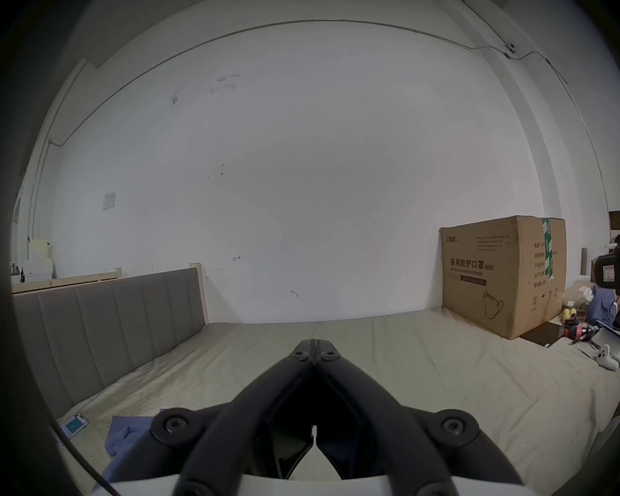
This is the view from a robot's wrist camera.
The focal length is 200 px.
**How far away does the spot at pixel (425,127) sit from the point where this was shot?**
Somewhere near 109.9 centimetres.

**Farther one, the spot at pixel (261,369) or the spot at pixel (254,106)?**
Probably the spot at pixel (254,106).

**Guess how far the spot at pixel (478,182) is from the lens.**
It's 107.6 centimetres away.

